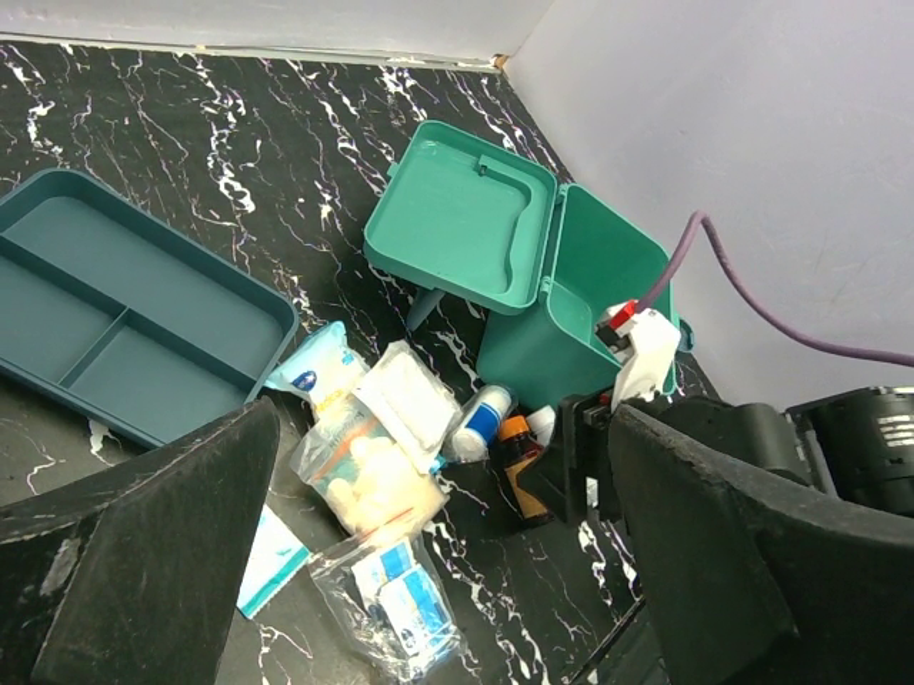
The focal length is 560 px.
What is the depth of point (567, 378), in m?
0.525
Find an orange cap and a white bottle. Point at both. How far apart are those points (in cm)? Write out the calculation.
Orange cap: at (511, 427), depth ≈ 52.1 cm
White bottle: at (490, 406), depth ≈ 51.2 cm
Difference across the image ≈ 2.9 cm
Depth difference = 52.1 − 51.2 = 0.9 cm
Distance = √(difference across the image² + depth difference²) = √(2.9² + 0.9²) = 3.0 cm
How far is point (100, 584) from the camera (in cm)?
7.5
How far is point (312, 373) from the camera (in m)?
0.434
